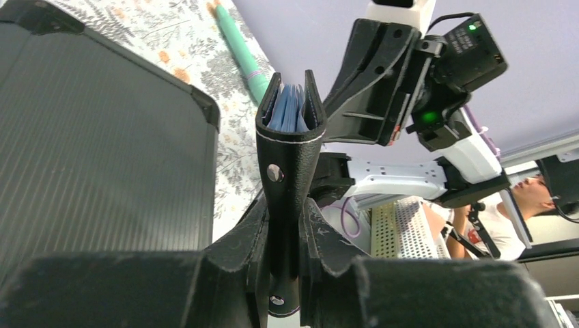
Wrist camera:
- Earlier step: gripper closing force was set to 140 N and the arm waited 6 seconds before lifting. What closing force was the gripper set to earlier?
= 140 N
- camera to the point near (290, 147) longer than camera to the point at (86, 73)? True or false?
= False.
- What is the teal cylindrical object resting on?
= It is resting on the light surface with the speckled pattern.
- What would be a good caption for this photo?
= A robot gripper holds a black leather-like item near a speckled tabletop while another robot arm reaches in.
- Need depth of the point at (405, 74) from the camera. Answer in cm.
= 26.1
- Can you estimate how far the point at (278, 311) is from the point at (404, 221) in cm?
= 80.9
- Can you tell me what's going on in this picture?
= A black gripper at the bottom of the view holds a narrow, black leather-like item with something blue inside its open top. Behind it are a speckled surface with a large dark grey panel-like object and a teal cylindrical object, and a black and white robot arm reaches in from the right. A person is partly visible in the background at the far right.
